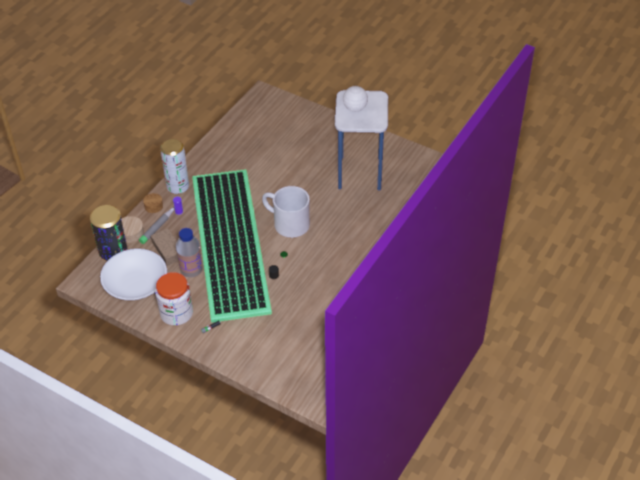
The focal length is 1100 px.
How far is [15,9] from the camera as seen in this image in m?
4.165

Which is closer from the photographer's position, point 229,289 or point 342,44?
point 229,289

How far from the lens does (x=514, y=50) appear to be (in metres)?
3.979

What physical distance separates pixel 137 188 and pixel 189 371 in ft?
2.445

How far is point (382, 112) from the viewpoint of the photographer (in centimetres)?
247.6

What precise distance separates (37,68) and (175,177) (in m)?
1.614

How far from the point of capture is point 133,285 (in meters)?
2.406

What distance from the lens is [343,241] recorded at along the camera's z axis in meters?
2.490

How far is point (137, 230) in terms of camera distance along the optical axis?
8.160 ft

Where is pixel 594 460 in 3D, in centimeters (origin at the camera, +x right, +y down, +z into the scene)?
(71.7, 57.6, 286.8)

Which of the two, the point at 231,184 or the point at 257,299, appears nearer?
the point at 257,299

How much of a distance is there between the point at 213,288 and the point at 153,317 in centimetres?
14.3

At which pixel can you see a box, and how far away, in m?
[165, 246], 2.451 m

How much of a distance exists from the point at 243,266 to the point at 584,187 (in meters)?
1.514

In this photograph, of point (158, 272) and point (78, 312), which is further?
point (78, 312)

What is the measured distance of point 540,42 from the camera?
400.8 cm

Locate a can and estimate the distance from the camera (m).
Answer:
(174,166), 2.521 m

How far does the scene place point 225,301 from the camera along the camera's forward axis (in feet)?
7.735

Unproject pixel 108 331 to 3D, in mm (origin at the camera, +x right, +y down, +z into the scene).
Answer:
(-608, 263, 3158)
